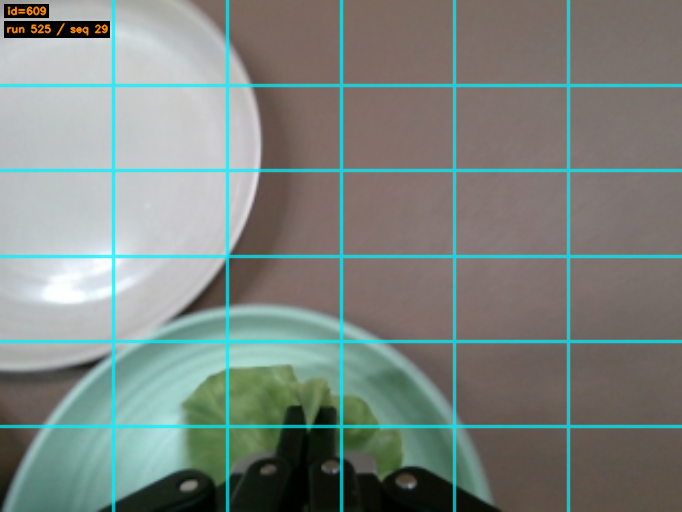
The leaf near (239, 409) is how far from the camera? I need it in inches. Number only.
6.4
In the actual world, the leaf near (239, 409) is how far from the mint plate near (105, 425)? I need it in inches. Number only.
2.9
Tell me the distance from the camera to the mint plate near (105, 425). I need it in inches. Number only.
7.6
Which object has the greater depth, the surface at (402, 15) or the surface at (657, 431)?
surface at (402, 15)
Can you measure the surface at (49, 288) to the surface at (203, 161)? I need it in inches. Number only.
3.7
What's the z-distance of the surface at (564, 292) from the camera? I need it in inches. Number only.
9.1
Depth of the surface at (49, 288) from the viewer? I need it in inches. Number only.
8.4
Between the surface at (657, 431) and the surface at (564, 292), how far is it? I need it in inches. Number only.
3.1
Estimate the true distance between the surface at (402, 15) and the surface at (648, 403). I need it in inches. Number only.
9.6
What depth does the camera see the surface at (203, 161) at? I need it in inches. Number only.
9.0
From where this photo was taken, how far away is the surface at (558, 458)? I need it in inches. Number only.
8.4
